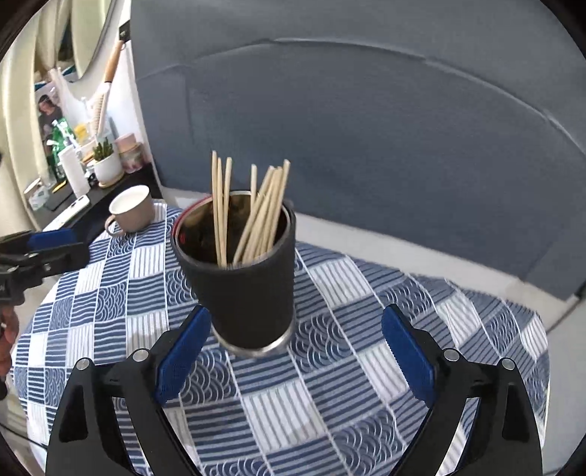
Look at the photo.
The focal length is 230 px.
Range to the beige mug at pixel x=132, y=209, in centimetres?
Maybe 36.8 centimetres.
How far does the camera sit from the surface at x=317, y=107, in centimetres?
Roughly 29.8 centimetres.
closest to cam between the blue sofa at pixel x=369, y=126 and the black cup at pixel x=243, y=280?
Should be the black cup.
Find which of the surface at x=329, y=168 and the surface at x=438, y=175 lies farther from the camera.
That would be the surface at x=329, y=168.
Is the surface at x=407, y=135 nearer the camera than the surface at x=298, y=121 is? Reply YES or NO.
YES
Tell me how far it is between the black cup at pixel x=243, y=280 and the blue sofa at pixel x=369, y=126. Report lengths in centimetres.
It comes to 26.7 centimetres.
